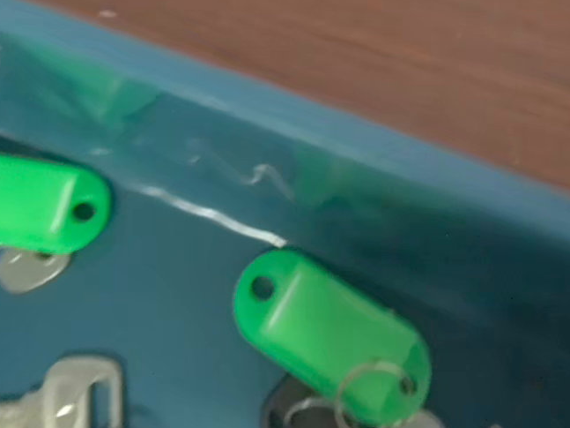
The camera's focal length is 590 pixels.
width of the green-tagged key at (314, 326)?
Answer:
2.3 cm
